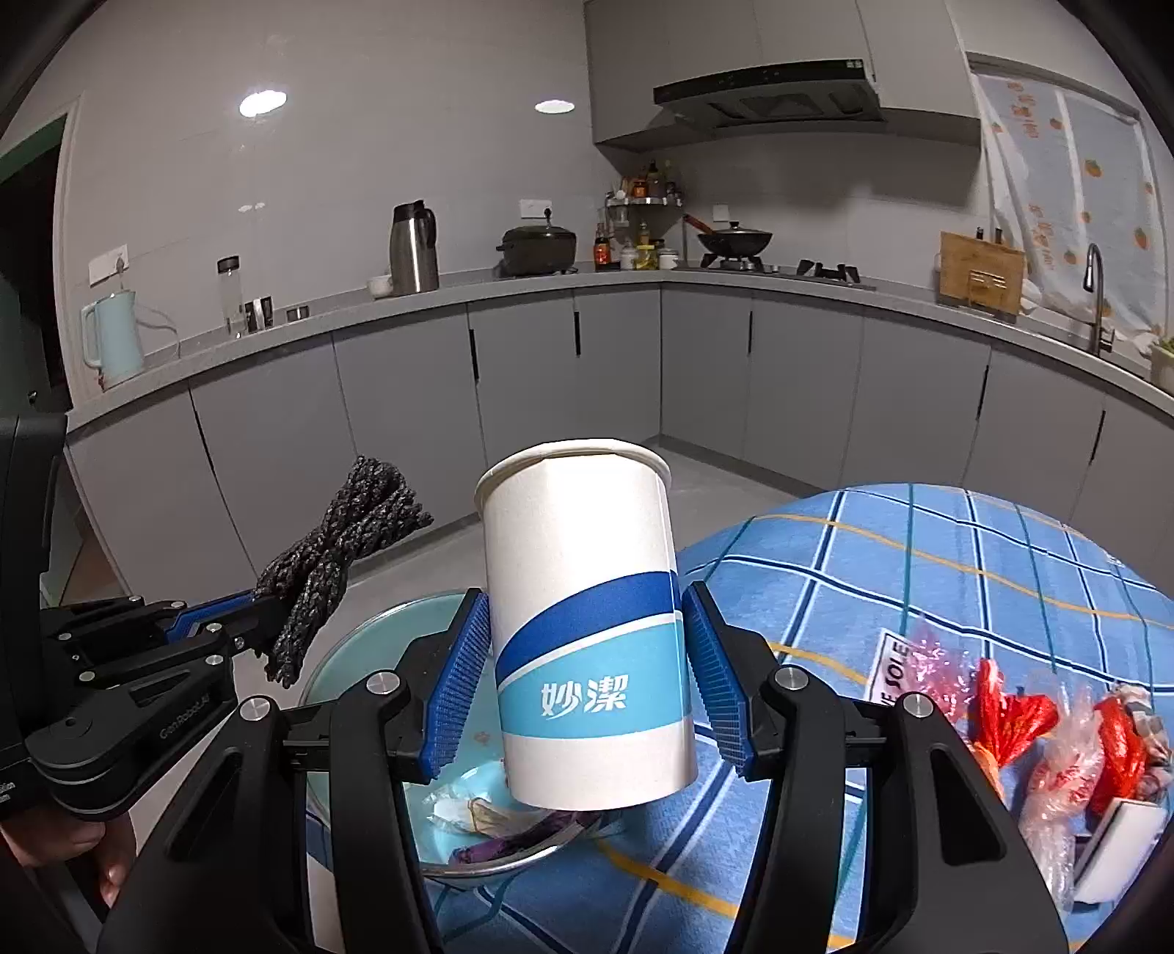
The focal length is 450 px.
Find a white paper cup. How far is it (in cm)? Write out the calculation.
Pixel: (580, 561)
Endpoints: (493, 634), (681, 616)
Apparent span = √((681 − 493)² + (634 − 616)²) = 189 px
Real span ≈ 4.5 cm
Distance = focal length × real span ÷ apparent span = 450 × 4.5 ÷ 189 = 10.7 cm
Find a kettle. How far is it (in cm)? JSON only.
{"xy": [413, 223], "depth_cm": 98.3}
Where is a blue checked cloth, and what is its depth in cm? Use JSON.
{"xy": [825, 571], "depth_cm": 29.9}
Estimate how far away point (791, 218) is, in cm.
159.0
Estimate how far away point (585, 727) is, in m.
0.08
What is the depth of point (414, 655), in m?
0.09
